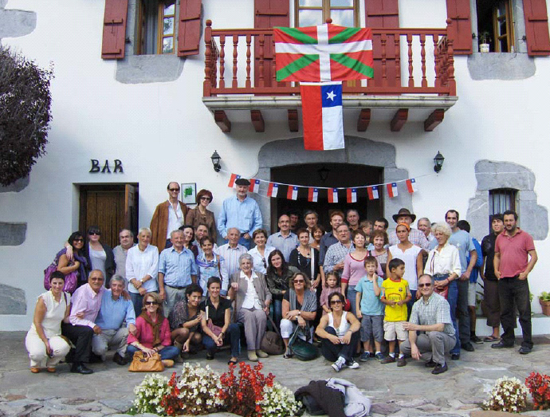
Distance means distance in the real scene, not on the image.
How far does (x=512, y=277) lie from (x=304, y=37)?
3.89m

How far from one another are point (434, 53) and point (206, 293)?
4.24 meters

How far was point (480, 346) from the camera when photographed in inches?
261

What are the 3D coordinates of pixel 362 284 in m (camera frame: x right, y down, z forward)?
(0.94, 0.82, 6.09)

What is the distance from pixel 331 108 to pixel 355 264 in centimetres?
215

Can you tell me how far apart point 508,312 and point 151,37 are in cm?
623

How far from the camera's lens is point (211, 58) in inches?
291

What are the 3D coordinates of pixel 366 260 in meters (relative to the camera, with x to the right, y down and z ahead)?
(0.98, 0.55, 6.06)

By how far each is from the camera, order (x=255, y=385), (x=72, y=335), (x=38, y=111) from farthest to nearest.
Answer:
1. (x=38, y=111)
2. (x=72, y=335)
3. (x=255, y=385)

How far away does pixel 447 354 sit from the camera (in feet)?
20.2

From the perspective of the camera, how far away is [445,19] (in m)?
8.09

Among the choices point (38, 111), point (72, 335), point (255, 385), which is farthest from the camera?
point (38, 111)

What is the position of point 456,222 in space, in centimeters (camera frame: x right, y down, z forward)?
(221, 17, 688)

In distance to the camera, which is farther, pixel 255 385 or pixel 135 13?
pixel 135 13

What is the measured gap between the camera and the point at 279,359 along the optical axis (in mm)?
6125

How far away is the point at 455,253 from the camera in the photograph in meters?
6.12

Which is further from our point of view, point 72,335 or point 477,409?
point 72,335

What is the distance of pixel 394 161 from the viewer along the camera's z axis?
26.1ft

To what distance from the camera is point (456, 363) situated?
5891 mm

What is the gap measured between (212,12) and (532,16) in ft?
15.0

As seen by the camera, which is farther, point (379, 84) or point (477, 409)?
point (379, 84)

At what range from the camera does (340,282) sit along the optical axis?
638 centimetres

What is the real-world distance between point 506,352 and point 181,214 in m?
4.29
